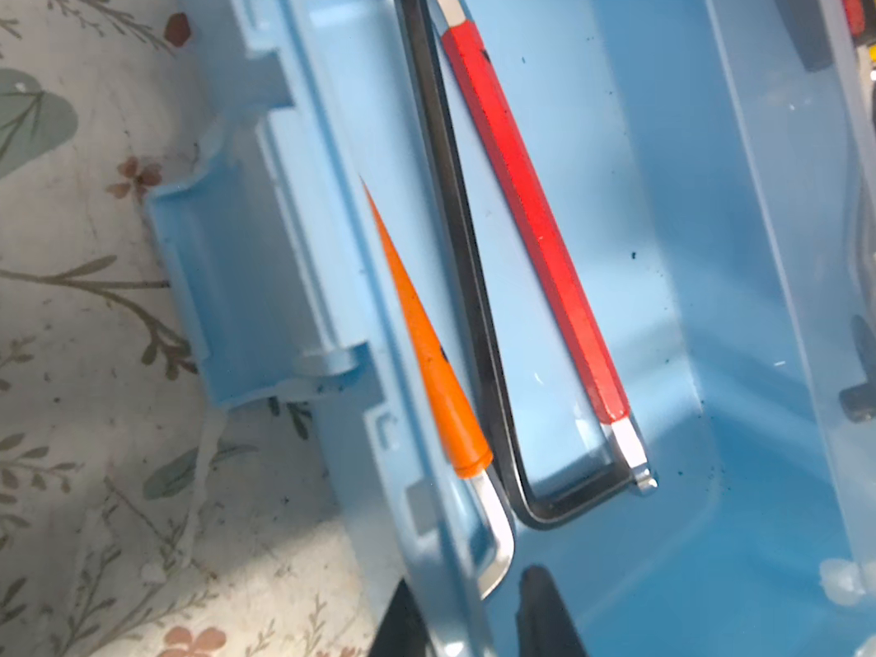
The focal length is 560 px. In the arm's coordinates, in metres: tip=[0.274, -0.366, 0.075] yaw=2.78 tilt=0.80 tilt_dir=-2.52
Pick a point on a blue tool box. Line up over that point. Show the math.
Blue tool box: pixel (621, 175)
Where the gripper would land: (467, 606)
Offset right in the picture ≈ 0.095 m
Offset up in the picture ≈ 0.104 m
Picture right, in the arm's axes = (cos(yaw), sin(yaw)) = (cos(2.78), sin(2.78)) = (-0.935, 0.354)
Picture up, in the arm's axes = (-sin(yaw), cos(yaw)) = (-0.354, -0.935)
Move = offset right · picture right + offset up · picture up = 0.095 · (-0.935, 0.354) + 0.104 · (-0.354, -0.935) = (-0.126, -0.064) m
New position = tip + move = (0.274, -0.366) + (-0.126, -0.064) = (0.148, -0.430) m
Length of the move = √((-0.126)² + (-0.064)²) = 0.141 m
Lined up to begin with (within 0.02 m)? 0.141 ≥ 0.02, so no
